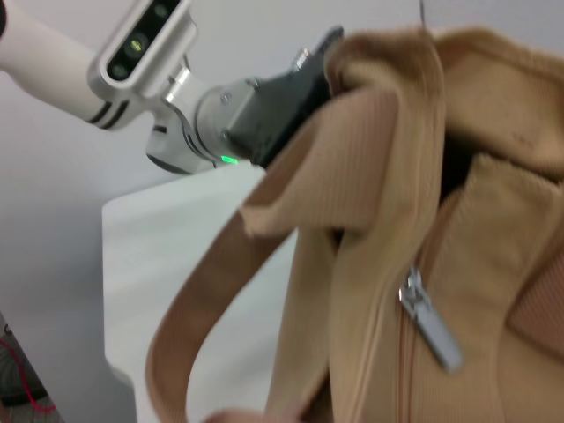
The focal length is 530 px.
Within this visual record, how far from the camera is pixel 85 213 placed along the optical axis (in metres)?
0.811

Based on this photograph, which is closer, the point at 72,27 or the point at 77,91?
the point at 77,91

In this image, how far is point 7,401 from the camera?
57.75 inches

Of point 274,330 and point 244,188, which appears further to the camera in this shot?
point 244,188

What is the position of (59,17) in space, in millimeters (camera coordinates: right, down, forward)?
(-312, -268, 735)

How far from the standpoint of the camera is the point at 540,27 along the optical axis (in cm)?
70.1

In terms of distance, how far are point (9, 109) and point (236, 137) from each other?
1.813 feet

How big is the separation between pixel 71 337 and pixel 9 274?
0.154 metres

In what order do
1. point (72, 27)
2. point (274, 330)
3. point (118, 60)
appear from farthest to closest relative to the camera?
point (72, 27) → point (274, 330) → point (118, 60)

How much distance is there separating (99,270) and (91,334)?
12.7 cm

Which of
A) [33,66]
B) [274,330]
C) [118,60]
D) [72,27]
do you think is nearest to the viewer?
[118,60]

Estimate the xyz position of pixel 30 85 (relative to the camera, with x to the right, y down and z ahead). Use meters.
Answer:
(-0.195, -0.096, 0.407)

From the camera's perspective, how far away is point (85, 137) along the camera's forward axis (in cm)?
76.3

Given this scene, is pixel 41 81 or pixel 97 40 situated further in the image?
pixel 97 40

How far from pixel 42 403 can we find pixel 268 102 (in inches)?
58.37

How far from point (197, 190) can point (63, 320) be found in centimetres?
31.8

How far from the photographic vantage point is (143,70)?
323 mm

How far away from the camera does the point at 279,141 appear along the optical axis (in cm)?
24.6

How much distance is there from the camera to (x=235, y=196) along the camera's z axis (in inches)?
30.18

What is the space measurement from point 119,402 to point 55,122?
0.533 metres

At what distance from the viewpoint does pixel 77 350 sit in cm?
91.1

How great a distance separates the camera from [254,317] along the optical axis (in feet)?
1.760

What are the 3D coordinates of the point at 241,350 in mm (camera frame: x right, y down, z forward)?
(-43, 128, 500)
